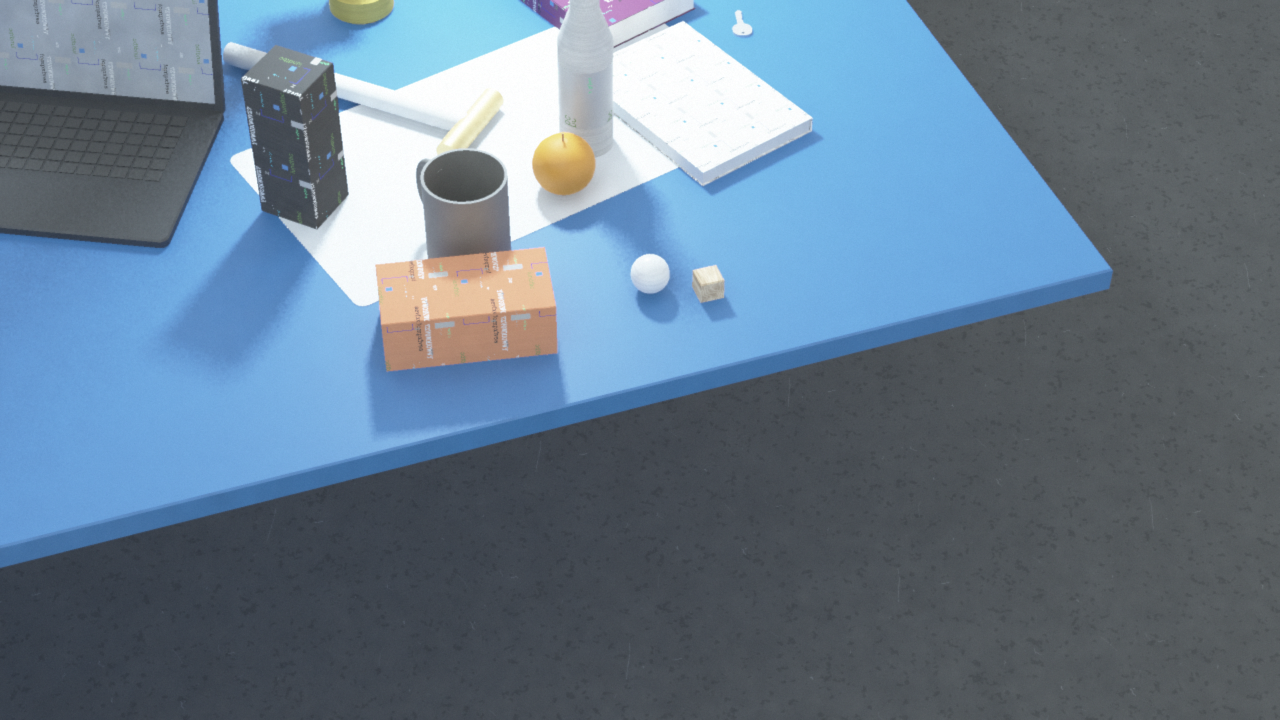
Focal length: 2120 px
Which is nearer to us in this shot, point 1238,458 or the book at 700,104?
Pretty sure it's the book at 700,104.
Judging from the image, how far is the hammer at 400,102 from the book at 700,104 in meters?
It's about 0.3 metres.
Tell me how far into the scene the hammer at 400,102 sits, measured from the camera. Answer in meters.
It's 2.4 metres away.
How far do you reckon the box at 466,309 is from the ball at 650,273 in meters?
My estimate is 0.2 metres.
